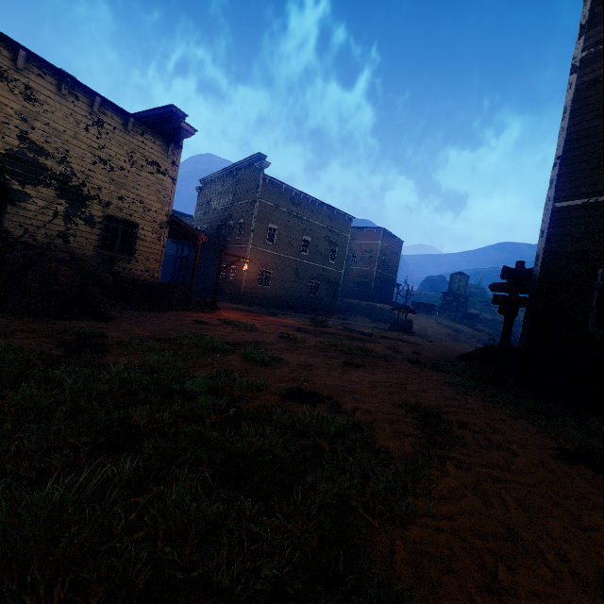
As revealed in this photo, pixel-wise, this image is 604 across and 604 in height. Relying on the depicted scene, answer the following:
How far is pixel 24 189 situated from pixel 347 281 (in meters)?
40.8

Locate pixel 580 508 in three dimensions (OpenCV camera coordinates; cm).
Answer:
(253, 187, 274)

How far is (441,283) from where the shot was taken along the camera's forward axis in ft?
242

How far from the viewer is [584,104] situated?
25.5 ft

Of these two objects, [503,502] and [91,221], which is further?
[91,221]

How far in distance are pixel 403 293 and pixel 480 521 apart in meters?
69.7

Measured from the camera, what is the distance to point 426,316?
133 ft

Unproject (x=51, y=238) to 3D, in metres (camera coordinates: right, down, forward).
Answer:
(-8.32, -2.11, 10.02)

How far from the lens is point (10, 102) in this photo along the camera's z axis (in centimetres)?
870

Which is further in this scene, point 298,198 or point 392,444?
point 298,198

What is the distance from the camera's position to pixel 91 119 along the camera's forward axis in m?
10.4

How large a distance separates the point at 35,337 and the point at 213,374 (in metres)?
3.41

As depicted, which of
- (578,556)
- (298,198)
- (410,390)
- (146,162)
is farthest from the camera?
(298,198)

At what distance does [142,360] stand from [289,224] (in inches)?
956

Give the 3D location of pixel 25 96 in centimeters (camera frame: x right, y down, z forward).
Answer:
(-818, -608, 895)

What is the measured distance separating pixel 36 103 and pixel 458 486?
1379 cm

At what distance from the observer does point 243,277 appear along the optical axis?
2545 cm

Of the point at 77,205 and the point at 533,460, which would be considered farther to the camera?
the point at 77,205

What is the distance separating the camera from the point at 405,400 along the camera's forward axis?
5273 millimetres

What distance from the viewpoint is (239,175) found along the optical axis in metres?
28.4

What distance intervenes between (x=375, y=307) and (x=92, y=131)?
32.3 metres

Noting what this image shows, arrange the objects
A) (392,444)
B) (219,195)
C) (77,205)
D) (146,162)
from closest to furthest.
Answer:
(392,444) < (77,205) < (146,162) < (219,195)

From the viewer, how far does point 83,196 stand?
10609 millimetres
